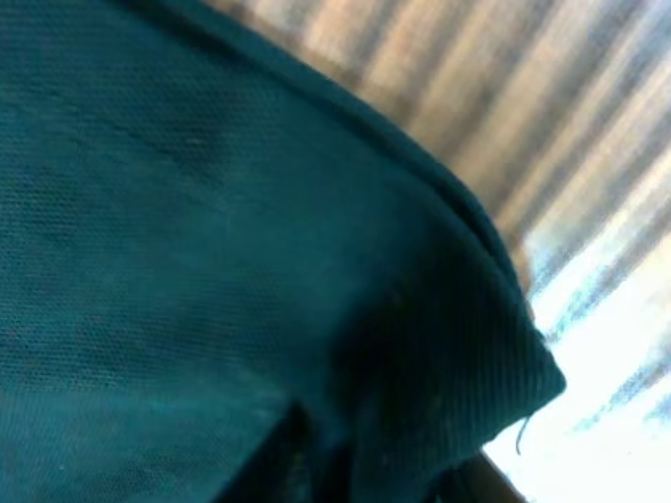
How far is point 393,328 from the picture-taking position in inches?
3.19

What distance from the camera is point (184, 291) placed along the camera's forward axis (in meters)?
0.083

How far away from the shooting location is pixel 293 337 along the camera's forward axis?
85mm

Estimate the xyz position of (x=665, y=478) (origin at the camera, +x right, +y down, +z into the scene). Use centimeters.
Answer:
(6.4, 4.4, 9.5)

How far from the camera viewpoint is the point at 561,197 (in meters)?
0.069

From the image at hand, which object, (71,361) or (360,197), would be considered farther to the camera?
(71,361)

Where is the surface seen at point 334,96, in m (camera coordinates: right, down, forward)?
(0.000, -0.019, 0.065)

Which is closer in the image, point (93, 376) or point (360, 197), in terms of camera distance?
point (360, 197)

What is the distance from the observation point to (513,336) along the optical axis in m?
0.073

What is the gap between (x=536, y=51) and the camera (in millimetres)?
60

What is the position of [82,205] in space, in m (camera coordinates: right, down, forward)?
(-0.036, -0.007, 0.077)

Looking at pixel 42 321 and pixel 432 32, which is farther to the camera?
pixel 42 321

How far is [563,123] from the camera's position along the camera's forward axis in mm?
64

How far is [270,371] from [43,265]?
39 mm

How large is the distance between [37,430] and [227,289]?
0.184 feet

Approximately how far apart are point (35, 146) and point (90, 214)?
11 mm

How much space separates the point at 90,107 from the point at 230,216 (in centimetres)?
2.2

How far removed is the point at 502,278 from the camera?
0.072 meters

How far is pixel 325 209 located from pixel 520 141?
1.10 inches

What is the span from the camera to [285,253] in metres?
0.078

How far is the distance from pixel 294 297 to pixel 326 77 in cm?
3.4
